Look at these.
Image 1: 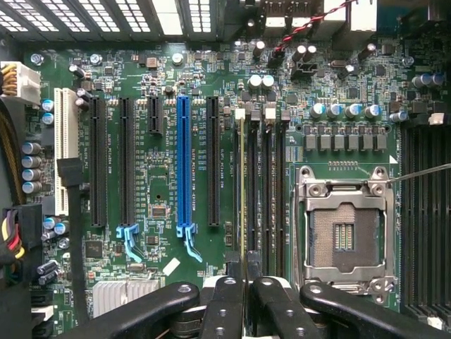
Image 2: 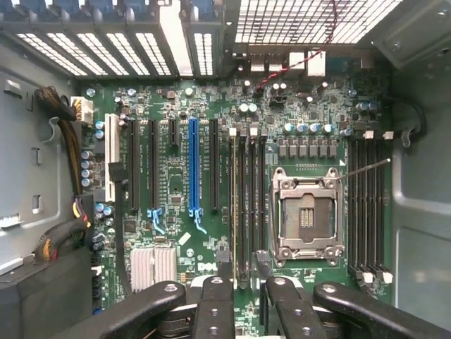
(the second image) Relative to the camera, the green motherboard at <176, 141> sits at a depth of 27.6 centimeters.
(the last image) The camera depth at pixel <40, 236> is 22.7 centimeters.
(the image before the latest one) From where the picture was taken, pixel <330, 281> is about 20.0 centimeters away.
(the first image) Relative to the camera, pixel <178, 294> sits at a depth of 9.7 centimeters.
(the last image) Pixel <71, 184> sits 27.5 centimeters from the camera.
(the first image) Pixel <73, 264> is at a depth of 19.3 centimeters.
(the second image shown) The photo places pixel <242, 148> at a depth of 28.3 centimeters.
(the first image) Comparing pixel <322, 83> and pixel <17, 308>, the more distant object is pixel <322, 83>.
